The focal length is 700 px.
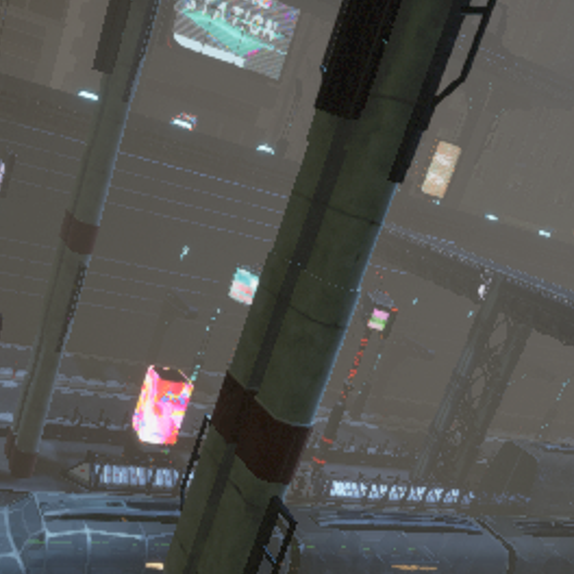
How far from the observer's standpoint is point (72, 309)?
75.9ft

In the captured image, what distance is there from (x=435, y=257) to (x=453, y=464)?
10720mm

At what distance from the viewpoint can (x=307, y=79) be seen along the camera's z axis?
5896 cm

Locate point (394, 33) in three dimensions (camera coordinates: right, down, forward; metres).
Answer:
(1.54, -3.84, 11.01)

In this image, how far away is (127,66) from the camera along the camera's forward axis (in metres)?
22.2

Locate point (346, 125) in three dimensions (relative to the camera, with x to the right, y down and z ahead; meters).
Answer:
(0.90, -2.68, 11.91)

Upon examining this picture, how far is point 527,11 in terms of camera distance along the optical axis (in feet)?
217

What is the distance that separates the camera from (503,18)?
156ft

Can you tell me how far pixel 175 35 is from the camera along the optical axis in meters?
46.9

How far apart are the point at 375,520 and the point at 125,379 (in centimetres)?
2090

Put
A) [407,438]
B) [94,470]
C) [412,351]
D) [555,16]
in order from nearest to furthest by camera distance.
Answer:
[94,470] < [407,438] < [412,351] < [555,16]

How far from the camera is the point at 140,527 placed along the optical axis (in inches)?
647

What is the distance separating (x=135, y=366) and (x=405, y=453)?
16672mm

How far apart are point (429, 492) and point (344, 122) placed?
28563 mm

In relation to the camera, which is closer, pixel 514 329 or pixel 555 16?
pixel 514 329

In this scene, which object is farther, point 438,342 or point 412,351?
point 438,342

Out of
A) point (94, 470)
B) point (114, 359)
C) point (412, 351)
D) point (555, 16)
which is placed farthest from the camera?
point (555, 16)

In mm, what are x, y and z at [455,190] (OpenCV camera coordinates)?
(11835, -7070, 53921)

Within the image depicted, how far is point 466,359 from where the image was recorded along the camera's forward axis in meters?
36.5

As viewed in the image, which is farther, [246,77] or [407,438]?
[246,77]

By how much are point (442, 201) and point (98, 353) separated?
28.5 meters

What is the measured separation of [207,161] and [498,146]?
114 ft

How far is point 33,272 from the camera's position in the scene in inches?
1440
